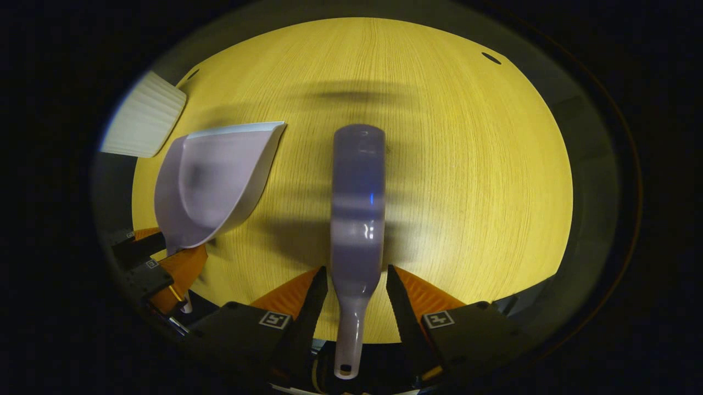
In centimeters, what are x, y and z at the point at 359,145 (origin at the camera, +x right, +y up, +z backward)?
(0.5, 4.3, -11.2)

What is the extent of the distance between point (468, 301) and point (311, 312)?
0.179m

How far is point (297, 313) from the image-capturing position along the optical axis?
73 mm

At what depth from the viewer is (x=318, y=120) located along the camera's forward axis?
14.6cm

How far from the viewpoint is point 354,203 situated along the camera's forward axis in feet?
0.367

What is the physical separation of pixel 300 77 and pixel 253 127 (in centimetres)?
8.5

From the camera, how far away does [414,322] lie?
0.064 m

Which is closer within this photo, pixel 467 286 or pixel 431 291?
pixel 431 291

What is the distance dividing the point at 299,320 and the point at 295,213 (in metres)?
0.102

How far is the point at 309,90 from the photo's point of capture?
0.146m

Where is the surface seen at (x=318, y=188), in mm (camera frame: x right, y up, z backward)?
(-29, 12, -147)

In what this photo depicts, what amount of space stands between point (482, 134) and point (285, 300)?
236 mm

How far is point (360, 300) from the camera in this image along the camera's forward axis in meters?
0.113

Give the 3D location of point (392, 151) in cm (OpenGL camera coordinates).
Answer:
(3.5, 4.9, -14.3)

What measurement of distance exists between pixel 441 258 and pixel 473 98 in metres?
0.207

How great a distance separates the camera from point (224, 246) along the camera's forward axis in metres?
0.153

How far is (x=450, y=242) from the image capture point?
0.140 m

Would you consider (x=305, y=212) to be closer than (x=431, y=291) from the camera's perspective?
No

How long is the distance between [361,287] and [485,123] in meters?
0.220

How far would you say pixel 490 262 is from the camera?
0.446 ft

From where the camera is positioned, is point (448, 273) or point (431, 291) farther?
point (448, 273)
